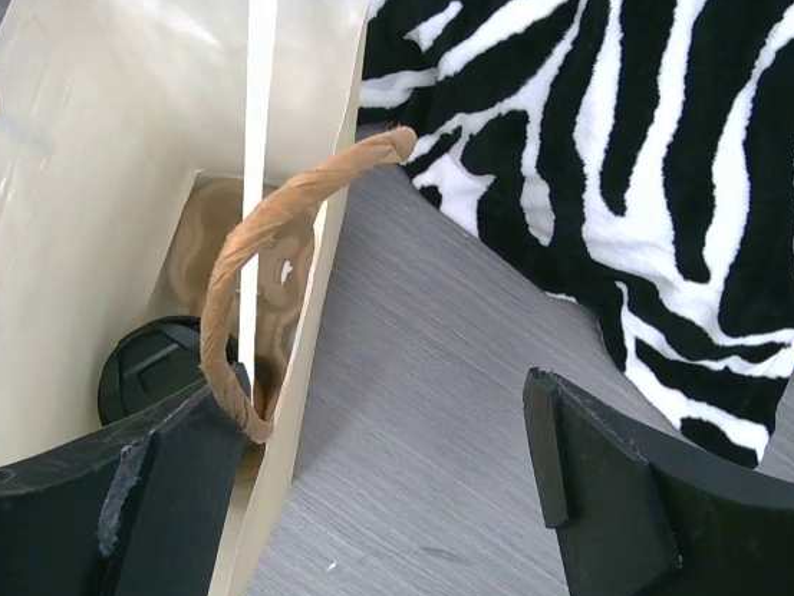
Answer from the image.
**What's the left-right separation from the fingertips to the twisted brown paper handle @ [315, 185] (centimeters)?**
1 cm left

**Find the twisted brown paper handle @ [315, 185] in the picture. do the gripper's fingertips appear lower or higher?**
lower

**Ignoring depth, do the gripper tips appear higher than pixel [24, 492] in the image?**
yes

